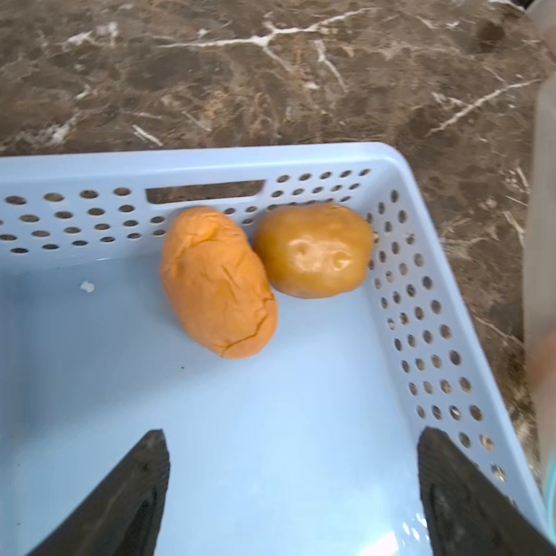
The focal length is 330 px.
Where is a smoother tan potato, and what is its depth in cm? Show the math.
Position in the image: (315, 250)
Opposite edges: (313, 204), (313, 298)
Apparent size = 298 - 204 = 94 px
Physical size ≈ 5.8 cm
Depth = focal length · physical size / apparent size = 330 · 5.8 / 94 = 20.4 cm
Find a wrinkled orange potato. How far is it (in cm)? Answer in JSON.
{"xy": [218, 283], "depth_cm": 17.9}
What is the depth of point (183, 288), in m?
0.179
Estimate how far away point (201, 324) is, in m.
0.182
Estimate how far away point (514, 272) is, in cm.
33.3
